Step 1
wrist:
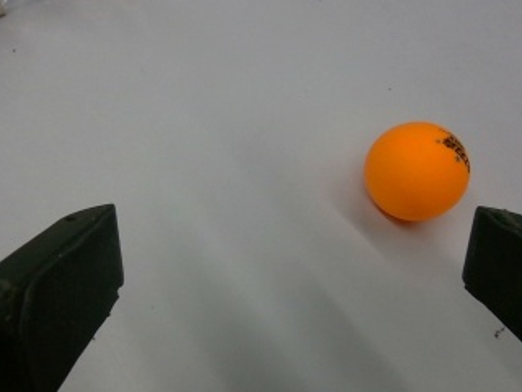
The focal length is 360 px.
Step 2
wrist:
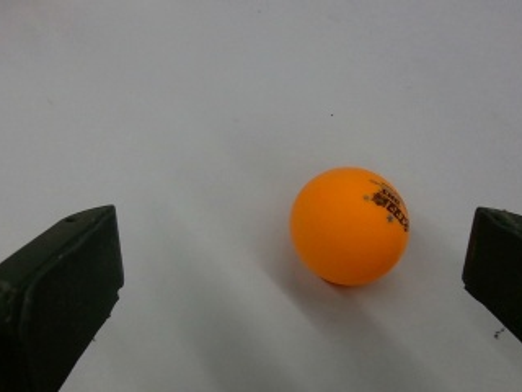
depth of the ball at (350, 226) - 10.5 centimetres.
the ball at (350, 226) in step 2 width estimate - 3.7 centimetres.
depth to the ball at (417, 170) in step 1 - 12.8 centimetres.
